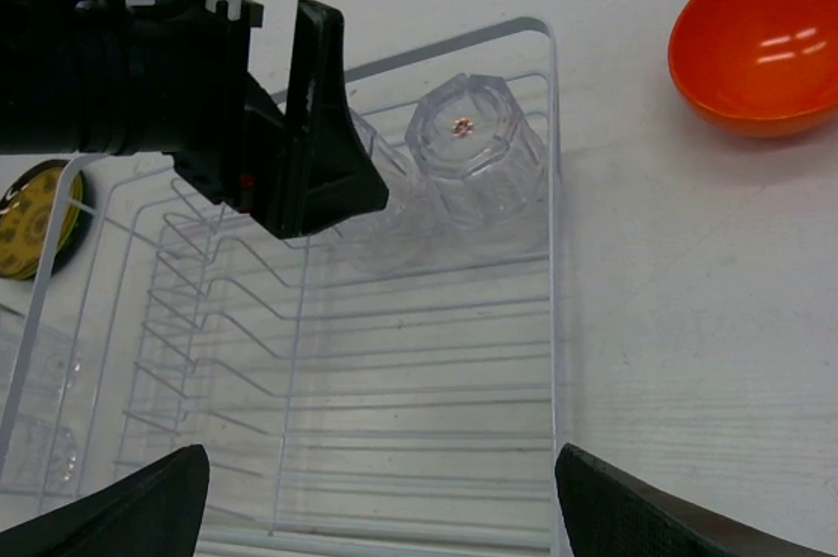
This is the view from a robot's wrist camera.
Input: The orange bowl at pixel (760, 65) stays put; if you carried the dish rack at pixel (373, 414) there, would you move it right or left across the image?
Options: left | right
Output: right
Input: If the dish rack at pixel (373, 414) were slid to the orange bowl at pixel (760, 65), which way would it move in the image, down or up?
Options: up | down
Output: up
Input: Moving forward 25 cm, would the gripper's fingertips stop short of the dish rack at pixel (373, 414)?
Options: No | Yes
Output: No
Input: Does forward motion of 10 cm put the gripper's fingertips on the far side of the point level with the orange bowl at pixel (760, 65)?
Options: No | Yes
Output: No
